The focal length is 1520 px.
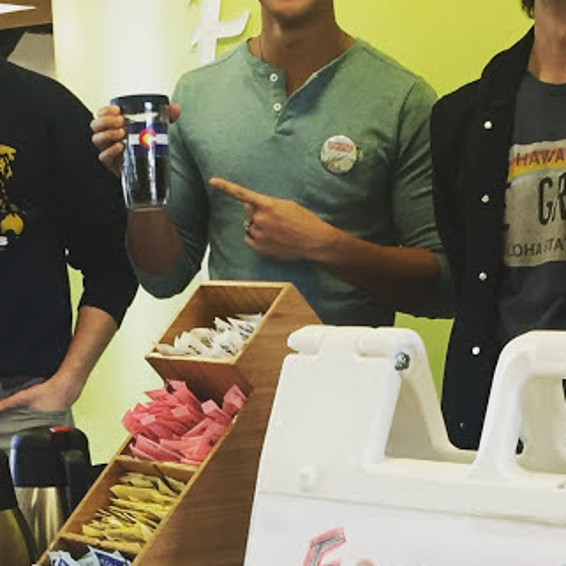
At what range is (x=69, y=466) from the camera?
5.55 ft

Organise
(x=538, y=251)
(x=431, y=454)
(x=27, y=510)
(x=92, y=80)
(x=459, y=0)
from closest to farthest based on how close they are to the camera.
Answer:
(x=431, y=454)
(x=27, y=510)
(x=538, y=251)
(x=459, y=0)
(x=92, y=80)

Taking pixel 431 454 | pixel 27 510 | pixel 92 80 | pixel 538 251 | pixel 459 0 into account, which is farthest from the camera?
pixel 92 80

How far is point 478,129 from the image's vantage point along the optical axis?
2.14 meters

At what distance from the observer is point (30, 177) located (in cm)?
238

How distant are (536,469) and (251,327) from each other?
41 cm

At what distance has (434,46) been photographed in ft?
10.8

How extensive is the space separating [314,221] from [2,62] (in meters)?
0.67

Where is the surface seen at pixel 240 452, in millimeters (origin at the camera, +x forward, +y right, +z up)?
(1472, -41, -164)

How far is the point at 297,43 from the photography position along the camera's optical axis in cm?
233

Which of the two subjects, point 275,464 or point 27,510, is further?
point 27,510

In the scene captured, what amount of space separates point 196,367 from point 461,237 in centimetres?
77

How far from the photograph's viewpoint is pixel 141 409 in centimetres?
158

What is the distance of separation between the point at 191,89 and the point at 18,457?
3.02ft

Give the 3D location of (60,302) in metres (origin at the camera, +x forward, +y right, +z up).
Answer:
(2.43, -0.36, -0.03)

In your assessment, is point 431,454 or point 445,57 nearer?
point 431,454

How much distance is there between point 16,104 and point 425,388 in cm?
131

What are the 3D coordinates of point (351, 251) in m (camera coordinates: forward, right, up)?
(2.15, 0.10, 0.04)

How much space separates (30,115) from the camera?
241 cm

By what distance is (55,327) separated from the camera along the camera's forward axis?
2418mm

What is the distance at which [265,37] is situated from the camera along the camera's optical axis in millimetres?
2368

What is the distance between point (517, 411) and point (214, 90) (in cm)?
134
